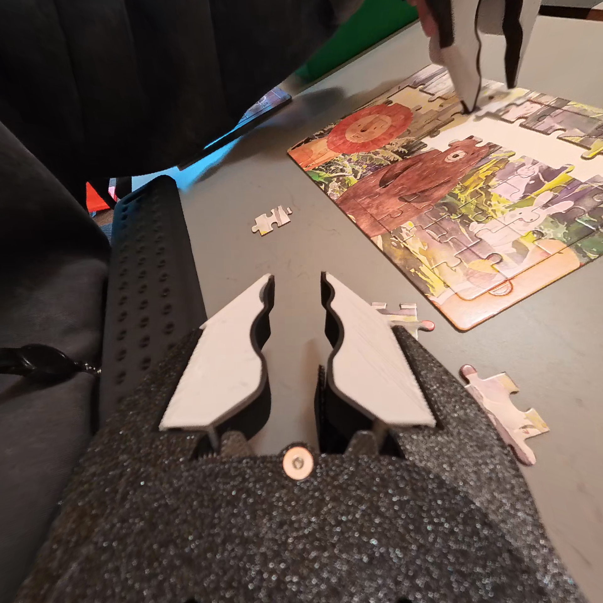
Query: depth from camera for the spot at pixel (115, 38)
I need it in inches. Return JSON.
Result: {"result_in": 9.6}
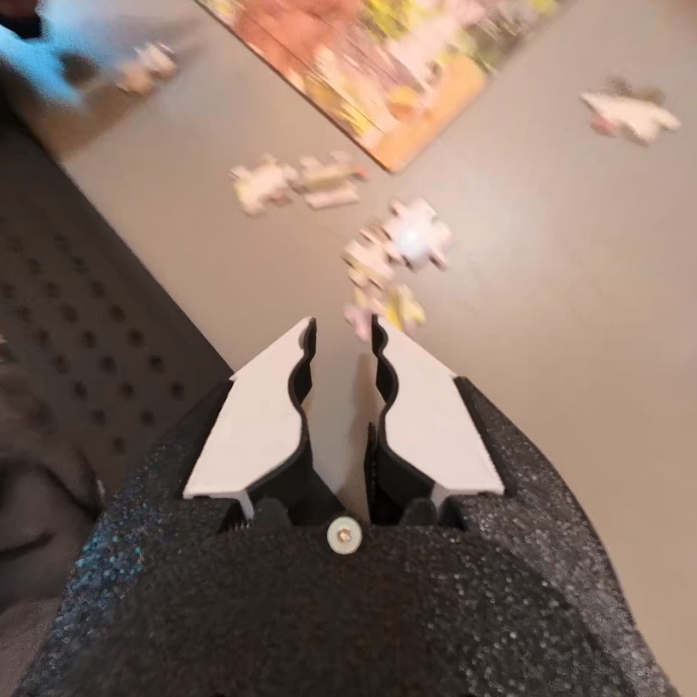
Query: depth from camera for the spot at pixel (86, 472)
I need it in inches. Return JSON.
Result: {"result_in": 8.7}
